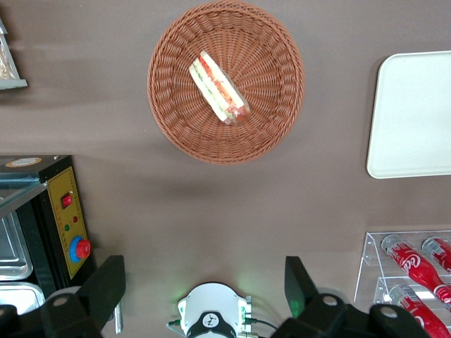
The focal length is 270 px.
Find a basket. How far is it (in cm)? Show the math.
Position in the image: (246, 41)
Edge pixels: (148, 82), (303, 82)
Apparent span = 303 − 148 = 155 px
Actual span ≈ 28.8 cm
Depth = focal length × actual span / apparent span = 270 × 28.8 / 155 = 50.2 cm
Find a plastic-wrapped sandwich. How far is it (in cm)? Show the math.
Position in the image: (227, 102)
Edge pixels: (205, 99), (231, 80)
Apparent span = √((231 − 205)² + (99 − 80)²) = 32 px
Actual span ≈ 5.4 cm
Depth = focal length × actual span / apparent span = 270 × 5.4 / 32 = 45.6 cm
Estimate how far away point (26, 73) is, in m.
0.548
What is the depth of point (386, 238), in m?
0.683
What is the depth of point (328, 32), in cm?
52.9
